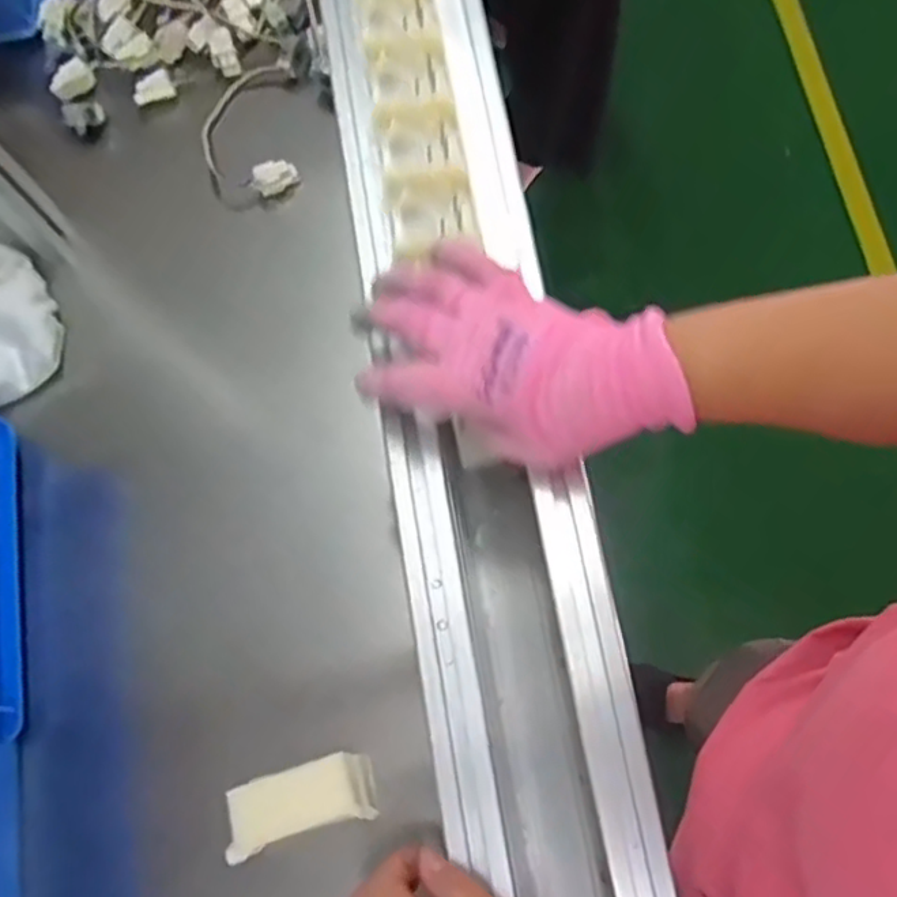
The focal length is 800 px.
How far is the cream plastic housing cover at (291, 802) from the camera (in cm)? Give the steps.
Endpoints: (229, 827), (374, 779)
True size ~ 9.1 cm
Apparent size = sqrt((374 - 229)**2 + (827 - 779)**2) = 153 px
Distance = focal length * true size / apparent size = 800 * 9.1 / 153 = 47.6 cm
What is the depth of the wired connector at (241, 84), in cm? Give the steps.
Endpoints: (278, 62), (231, 209)
True size ~ 12.4 cm
Apparent size = sqrt((278 - 231)**2 + (209 - 62)**2) = 154 px
Distance = focal length * true size / apparent size = 800 * 12.4 / 154 = 64.4 cm
